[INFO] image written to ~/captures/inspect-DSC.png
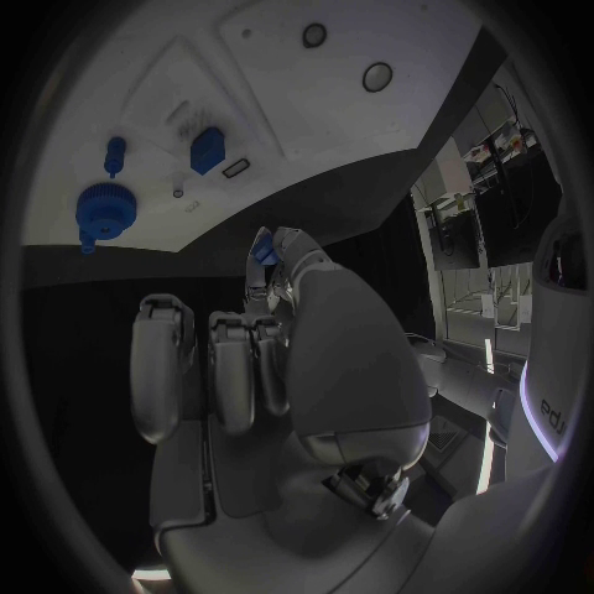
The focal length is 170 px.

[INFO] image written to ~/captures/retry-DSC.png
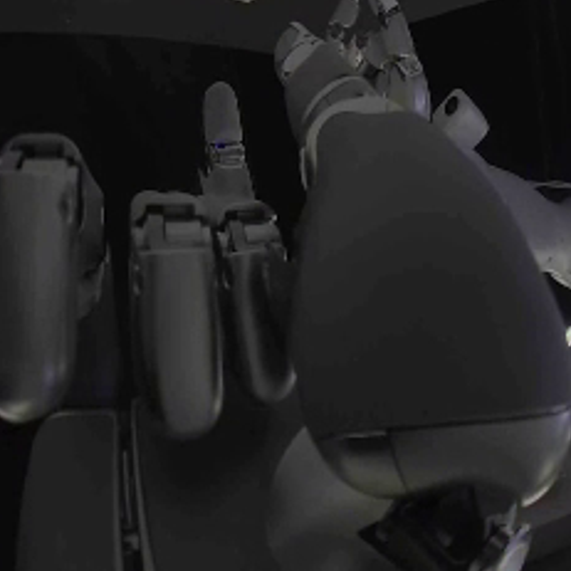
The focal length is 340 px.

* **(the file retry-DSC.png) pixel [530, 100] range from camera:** 1108 mm.
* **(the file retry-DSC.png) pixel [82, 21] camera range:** 289 mm.
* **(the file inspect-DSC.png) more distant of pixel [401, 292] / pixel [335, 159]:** Pixel [401, 292].
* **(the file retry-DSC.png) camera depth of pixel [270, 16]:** 435 mm.
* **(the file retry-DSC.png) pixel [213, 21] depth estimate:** 405 mm.
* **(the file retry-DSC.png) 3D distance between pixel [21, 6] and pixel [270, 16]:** 353 mm.
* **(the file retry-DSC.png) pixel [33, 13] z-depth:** 232 mm.
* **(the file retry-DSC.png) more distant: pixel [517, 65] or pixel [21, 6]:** Pixel [517, 65].
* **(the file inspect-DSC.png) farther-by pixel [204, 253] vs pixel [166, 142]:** 243 mm.
